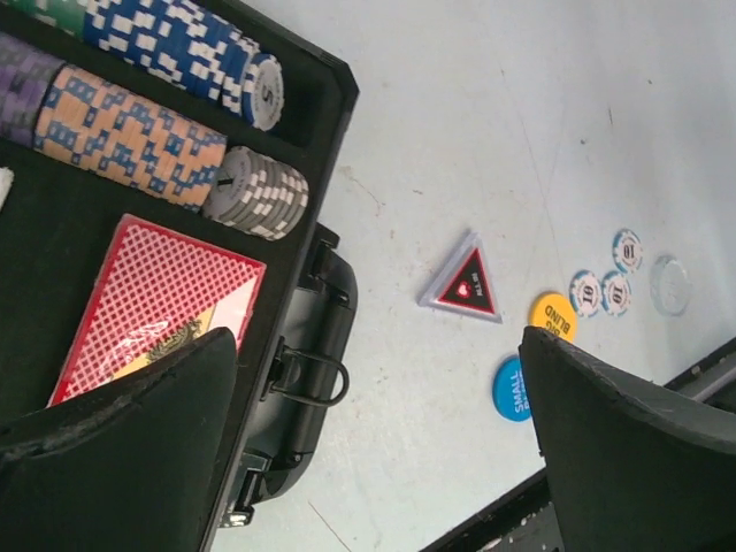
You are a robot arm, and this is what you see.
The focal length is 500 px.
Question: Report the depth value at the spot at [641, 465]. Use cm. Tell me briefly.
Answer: 7.8 cm from the camera.

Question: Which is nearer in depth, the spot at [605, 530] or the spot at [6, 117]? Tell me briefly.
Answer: The spot at [605, 530] is nearer.

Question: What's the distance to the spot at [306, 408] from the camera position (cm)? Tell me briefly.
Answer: The depth is 28.6 cm.

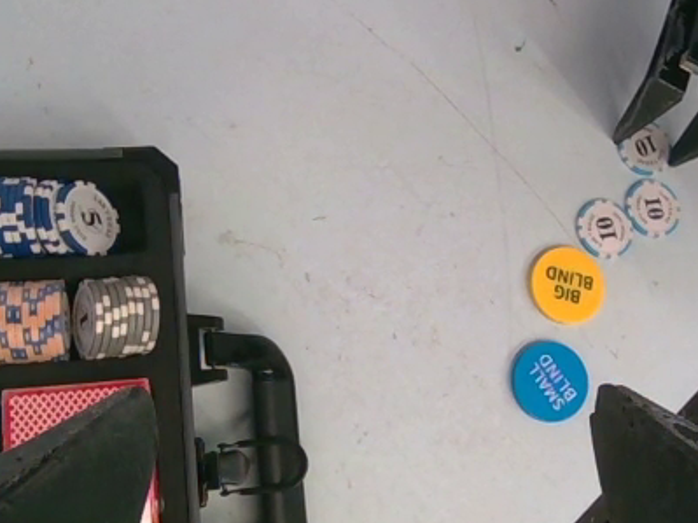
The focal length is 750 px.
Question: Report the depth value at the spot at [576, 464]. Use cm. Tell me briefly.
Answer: 45.4 cm from the camera.

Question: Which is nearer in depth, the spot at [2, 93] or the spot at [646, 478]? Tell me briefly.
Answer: The spot at [646, 478] is nearer.

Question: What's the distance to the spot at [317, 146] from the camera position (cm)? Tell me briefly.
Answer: The depth is 47.2 cm.

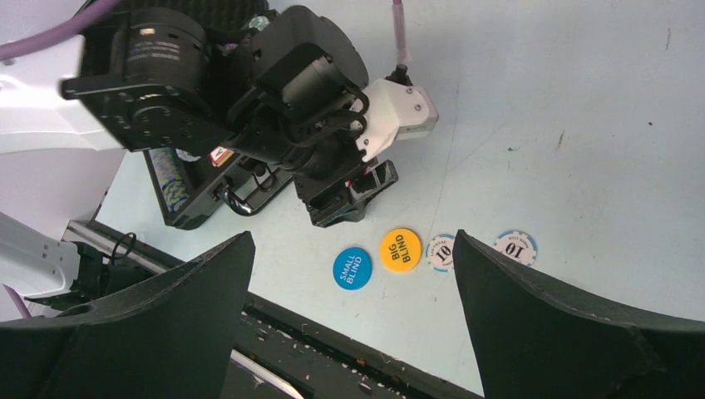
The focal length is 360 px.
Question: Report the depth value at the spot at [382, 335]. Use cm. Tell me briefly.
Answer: 39.3 cm from the camera.

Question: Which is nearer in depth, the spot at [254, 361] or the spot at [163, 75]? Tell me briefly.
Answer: The spot at [163, 75] is nearer.

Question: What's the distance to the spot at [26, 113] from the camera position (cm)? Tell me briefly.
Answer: The depth is 20.4 cm.

